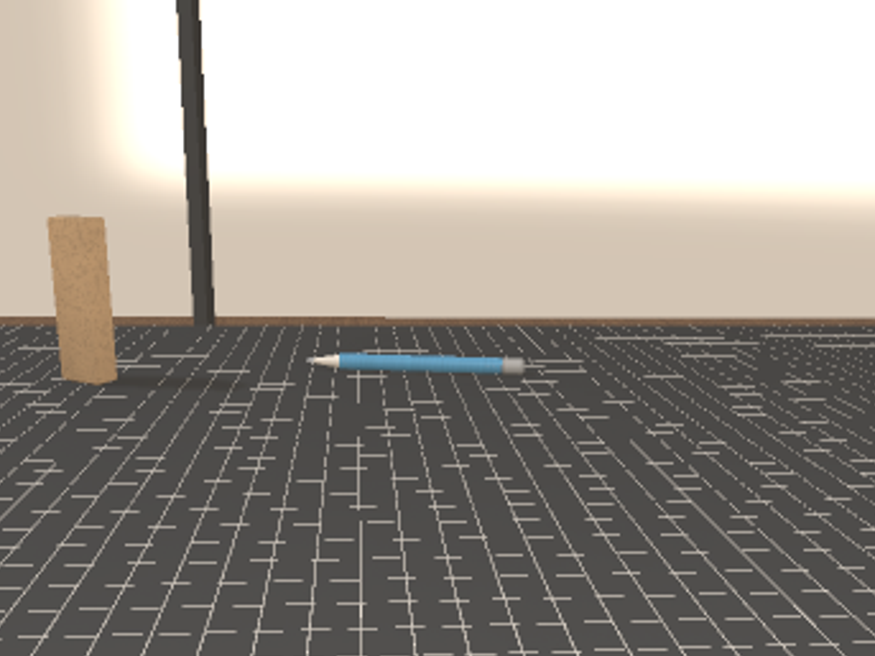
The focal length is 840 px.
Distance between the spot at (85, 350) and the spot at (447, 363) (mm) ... 182 millimetres
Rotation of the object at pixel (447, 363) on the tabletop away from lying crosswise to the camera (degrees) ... 3°
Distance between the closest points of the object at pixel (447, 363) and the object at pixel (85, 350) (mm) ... 96 millimetres
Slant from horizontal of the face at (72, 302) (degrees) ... 90°
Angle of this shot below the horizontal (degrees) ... 11°
